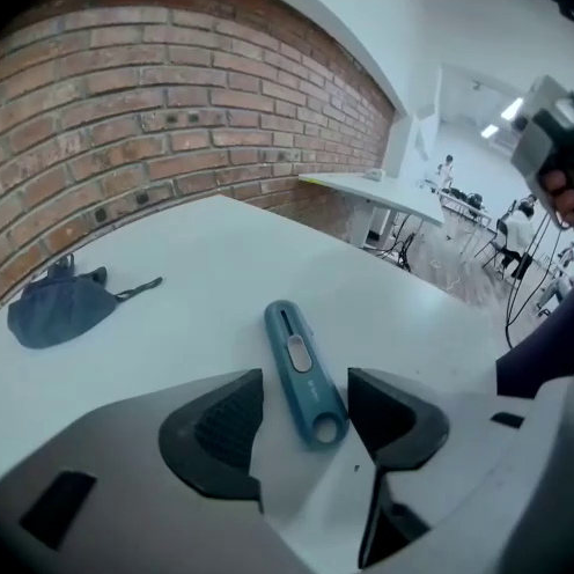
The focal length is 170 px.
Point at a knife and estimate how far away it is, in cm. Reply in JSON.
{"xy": [301, 369], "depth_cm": 9.5}
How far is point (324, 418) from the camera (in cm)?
8.1
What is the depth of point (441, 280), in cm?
152.0
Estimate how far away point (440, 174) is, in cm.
311.8
